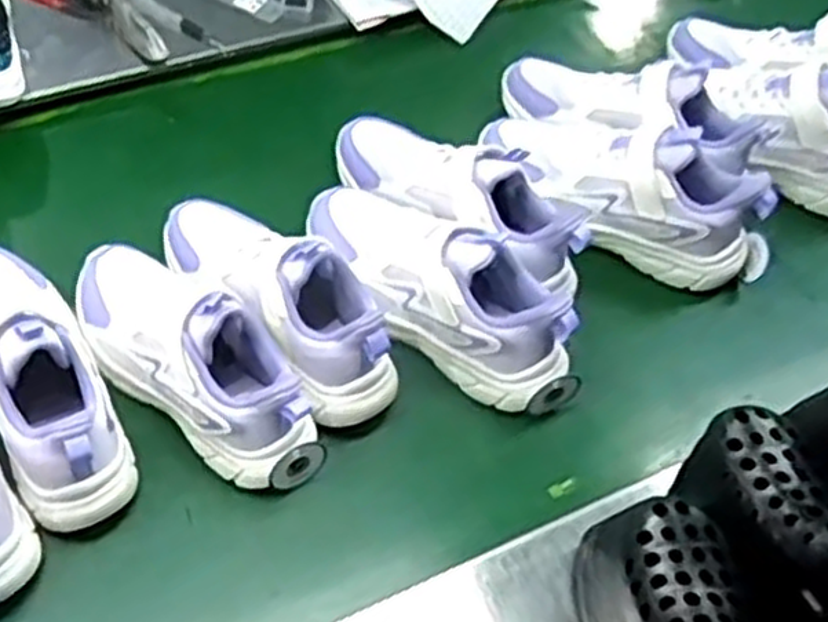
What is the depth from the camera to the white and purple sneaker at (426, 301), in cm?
77.7
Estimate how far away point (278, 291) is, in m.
0.704
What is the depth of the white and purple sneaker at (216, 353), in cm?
72.3
